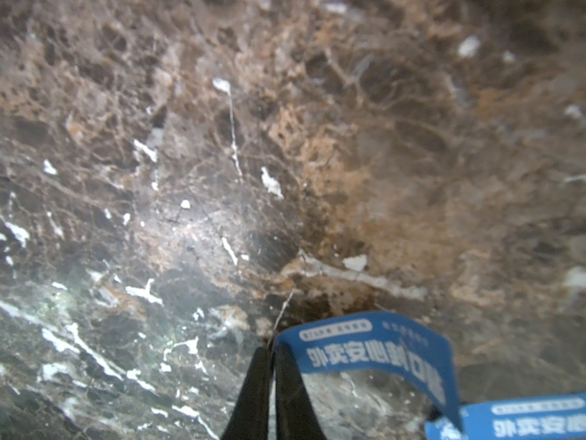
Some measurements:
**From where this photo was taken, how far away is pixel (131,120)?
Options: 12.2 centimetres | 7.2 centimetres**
7.2 centimetres

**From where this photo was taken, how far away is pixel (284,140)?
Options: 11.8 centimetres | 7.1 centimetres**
7.1 centimetres

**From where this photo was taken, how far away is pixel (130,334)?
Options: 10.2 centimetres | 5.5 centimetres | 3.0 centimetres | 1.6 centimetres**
10.2 centimetres

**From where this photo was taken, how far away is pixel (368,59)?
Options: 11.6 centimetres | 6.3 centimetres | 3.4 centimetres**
6.3 centimetres

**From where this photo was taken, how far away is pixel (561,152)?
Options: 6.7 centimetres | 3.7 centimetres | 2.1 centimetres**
6.7 centimetres

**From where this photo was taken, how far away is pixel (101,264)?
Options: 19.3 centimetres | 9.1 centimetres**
9.1 centimetres

